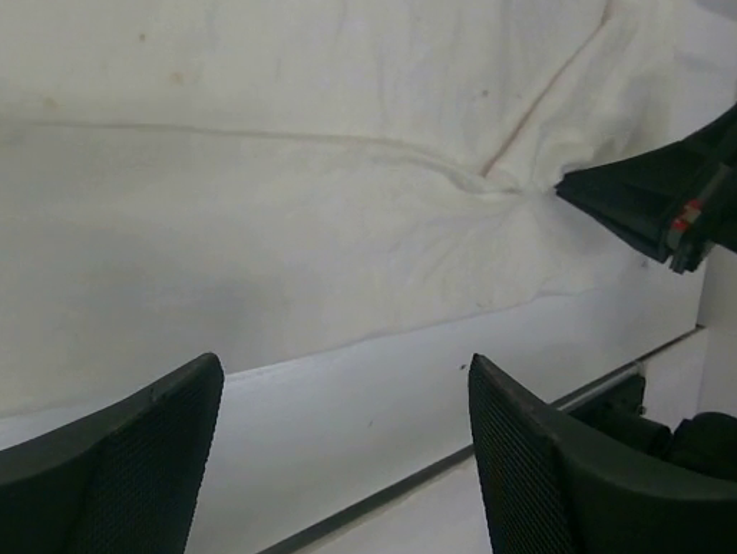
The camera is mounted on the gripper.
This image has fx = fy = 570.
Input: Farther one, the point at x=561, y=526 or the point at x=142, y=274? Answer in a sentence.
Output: In this photo, of the point at x=561, y=526 and the point at x=142, y=274, the more distant one is the point at x=142, y=274.
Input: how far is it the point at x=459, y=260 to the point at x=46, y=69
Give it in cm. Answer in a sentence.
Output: A string stretched from the point at x=459, y=260 to the point at x=46, y=69 would measure 25.2 cm.
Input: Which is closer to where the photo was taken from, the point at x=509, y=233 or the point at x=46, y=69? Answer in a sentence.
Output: Depth-wise, of the point at x=509, y=233 and the point at x=46, y=69, the nearer is the point at x=46, y=69.
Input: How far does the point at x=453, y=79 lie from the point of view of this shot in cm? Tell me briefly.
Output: The point at x=453, y=79 is at a depth of 34.0 cm.
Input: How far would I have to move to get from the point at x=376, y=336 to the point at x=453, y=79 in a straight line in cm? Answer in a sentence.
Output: A string stretched from the point at x=376, y=336 to the point at x=453, y=79 would measure 15.9 cm.
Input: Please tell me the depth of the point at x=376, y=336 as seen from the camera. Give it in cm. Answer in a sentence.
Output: The camera is separated from the point at x=376, y=336 by 33.5 cm.
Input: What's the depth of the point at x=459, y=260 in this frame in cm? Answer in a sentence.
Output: From the lens, the point at x=459, y=260 is about 37.2 cm away.
